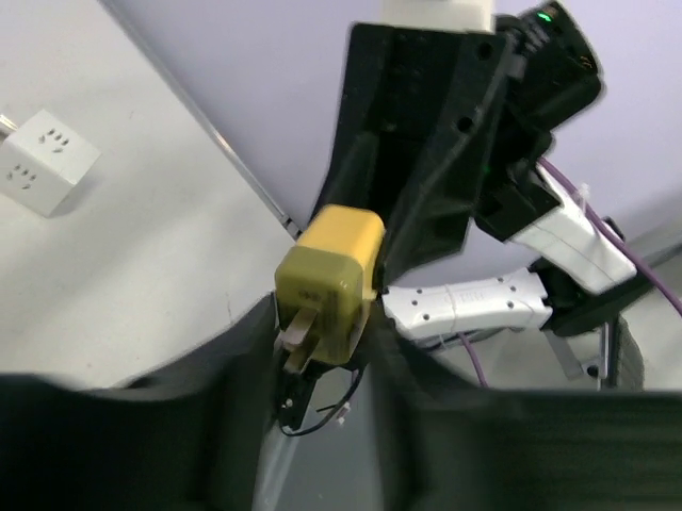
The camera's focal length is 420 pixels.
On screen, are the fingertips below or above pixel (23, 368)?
above
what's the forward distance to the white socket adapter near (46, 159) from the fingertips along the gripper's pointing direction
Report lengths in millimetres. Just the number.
201
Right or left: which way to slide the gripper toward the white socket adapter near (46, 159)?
left
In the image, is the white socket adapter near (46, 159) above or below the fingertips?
above
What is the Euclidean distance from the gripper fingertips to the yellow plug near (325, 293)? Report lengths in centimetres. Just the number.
1.9
